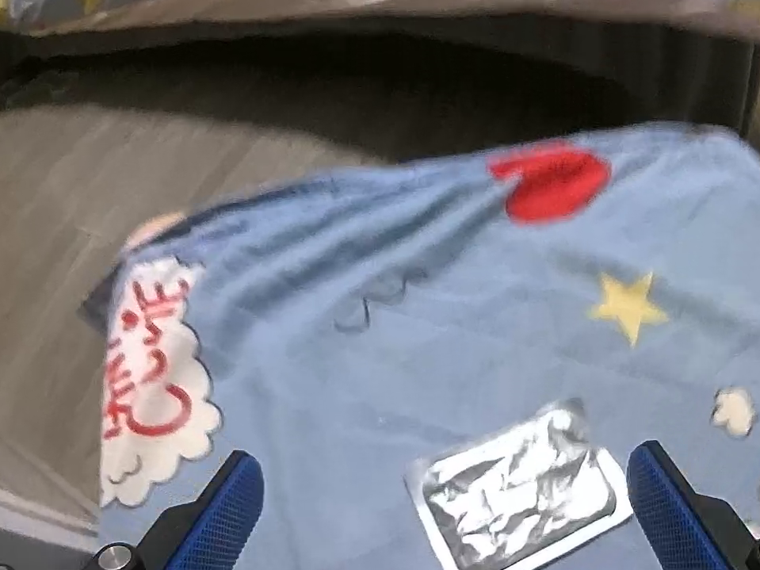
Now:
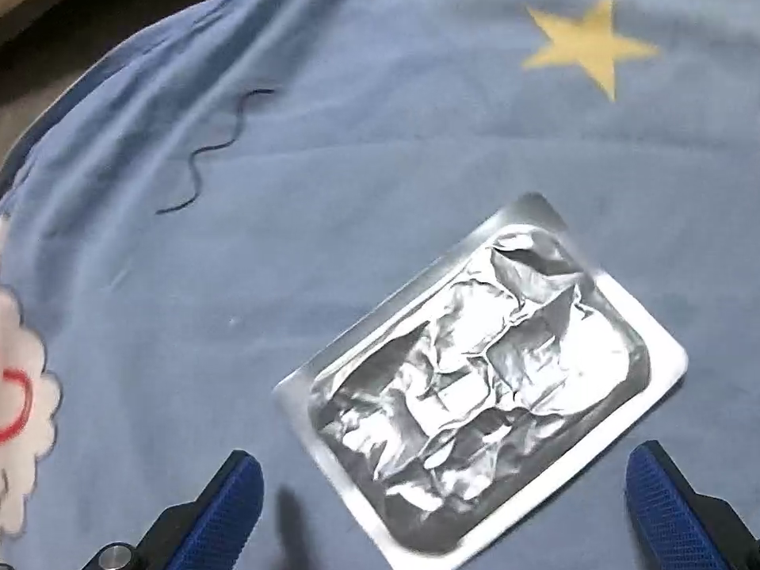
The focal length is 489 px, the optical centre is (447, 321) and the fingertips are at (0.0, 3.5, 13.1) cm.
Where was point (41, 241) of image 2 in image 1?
[229, 305]
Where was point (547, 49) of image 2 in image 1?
[603, 303]
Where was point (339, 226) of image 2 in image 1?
[458, 383]
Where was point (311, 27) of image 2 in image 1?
[462, 238]
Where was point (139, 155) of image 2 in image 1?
[321, 276]
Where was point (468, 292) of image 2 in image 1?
[531, 445]
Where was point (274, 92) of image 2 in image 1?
[428, 276]
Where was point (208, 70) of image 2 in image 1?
[385, 237]
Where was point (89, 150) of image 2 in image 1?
[281, 254]
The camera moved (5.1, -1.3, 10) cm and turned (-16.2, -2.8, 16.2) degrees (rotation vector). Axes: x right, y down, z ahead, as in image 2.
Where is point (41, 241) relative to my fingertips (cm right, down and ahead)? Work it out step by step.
Match in image 1: (229, 305)
Lens distortion: too large to triangulate
Depth ≈ 14.9 cm
Right of the camera ≈ -16.9 cm
Down from the camera ≈ -3.3 cm
From the fingertips = (right, down, depth) − fingertips = (-16.9, -3.3, 14.9) − (0.0, 3.5, 13.1) = (-16.9, -6.8, 1.8) cm
If I closed now, would that point be between the fingertips? no
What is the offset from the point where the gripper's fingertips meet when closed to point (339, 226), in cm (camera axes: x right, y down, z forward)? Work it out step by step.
Match in image 1: (458, 383)
Lens distortion: small
Without the rotation = (458, 383) rotated by (16.2, 2.8, -16.2) degrees = (479, 237)
Disparity in x = 479 − 339 = 140 px
Pixels from centre = 479 − 447 = 32 px
Depth = (focal length × move right − pixels from centre × move ahead) ÷ disparity = (489 × 5.1 − 32 × 10) ÷ 140 = (2493.9 − 320) ÷ 140 = 2173.9 ÷ 140 = 15.5 cm
Right of the camera = (x − centre x) × depth ÷ focal length = (339 − 447) × 15.5 ÷ 489 = -3.4 cm
Down from the camera = (y − centre y) × depth ÷ focal length = (226 − 321) × 15.5 ÷ 489 = -3.0 cm
From the fingertips = (right, down, depth) − fingertips = (-3.4, -3.0, 15.5) − (0.0, 3.5, 13.1) = (-3.4, -6.5, 2.4) cm
If I closed now, would that point be between the fingertips? no
